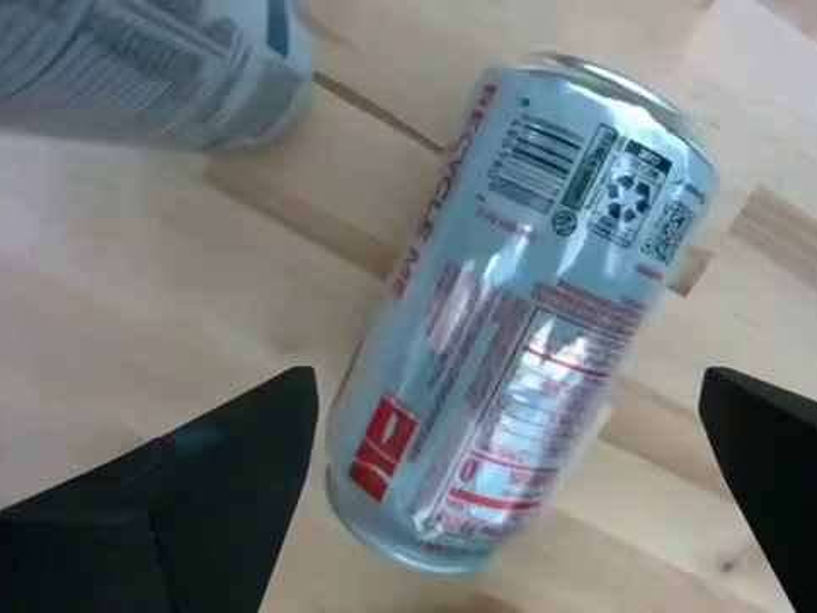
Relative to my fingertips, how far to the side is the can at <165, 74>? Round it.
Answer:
Estimate: 6cm left.
